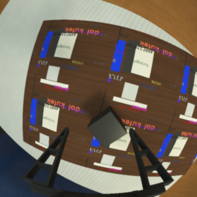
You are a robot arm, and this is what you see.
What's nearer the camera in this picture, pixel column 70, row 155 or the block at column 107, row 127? The block at column 107, row 127 sits closer.
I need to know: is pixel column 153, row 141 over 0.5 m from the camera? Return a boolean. False
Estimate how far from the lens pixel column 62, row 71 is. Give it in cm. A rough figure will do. That's 24 cm.
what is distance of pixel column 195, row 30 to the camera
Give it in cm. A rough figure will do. 69 cm from the camera.
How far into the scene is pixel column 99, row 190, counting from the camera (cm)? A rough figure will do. Around 28 cm.
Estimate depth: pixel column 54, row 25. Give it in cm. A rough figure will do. Roughly 23 cm from the viewpoint.
